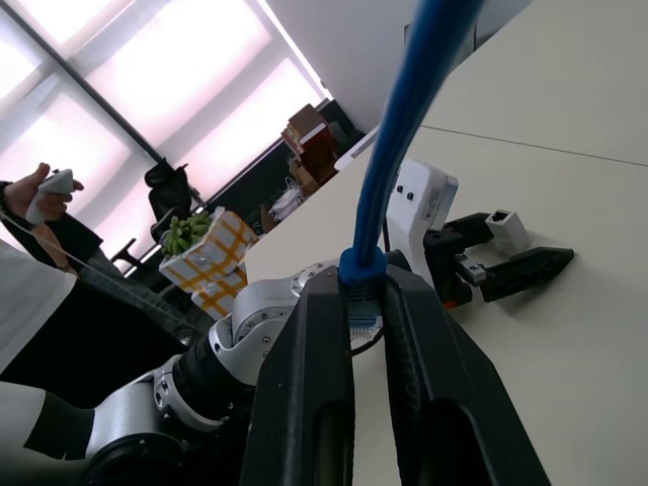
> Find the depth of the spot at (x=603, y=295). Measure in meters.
It's about 0.257 m away.
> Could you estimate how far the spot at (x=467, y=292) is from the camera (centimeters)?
The spot at (x=467, y=292) sits about 30.5 cm away.
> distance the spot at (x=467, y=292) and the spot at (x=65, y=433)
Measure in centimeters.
The distance is about 31.3 cm.
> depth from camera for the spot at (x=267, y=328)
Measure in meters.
Looks like 0.273 m.
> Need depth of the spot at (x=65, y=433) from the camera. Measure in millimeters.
I'd say 282 mm.
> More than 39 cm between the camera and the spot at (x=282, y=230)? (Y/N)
Y
